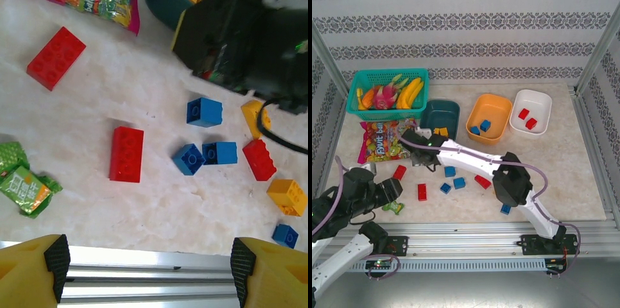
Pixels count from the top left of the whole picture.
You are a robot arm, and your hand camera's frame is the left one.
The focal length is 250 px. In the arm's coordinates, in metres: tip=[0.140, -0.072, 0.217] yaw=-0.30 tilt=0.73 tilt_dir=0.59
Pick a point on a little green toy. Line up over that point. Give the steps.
Little green toy: pixel (8, 180)
Spot straight below the gripper: (55, 202)
Error right in the picture ~ -0.047 m
Error up in the picture ~ 0.024 m
Picture right, in the arm's axes = (cos(yaw), sin(yaw)) = (cos(-0.30), sin(-0.30)) = (0.955, -0.296)
Picture up, in the arm's axes = (-sin(yaw), cos(yaw)) = (0.296, 0.955)
Move = error right * picture right + error up * picture up = -0.047 * (0.955, -0.296) + 0.024 * (0.296, 0.955) = (-0.038, 0.037) m
Target = tip + move = (0.140, -0.072) + (-0.038, 0.037) = (0.102, -0.035) m
Length of the move = sqrt((-0.038)**2 + 0.037**2) = 0.053 m
Lined up already (within 0.02 m)? 0.053 >= 0.02, so no
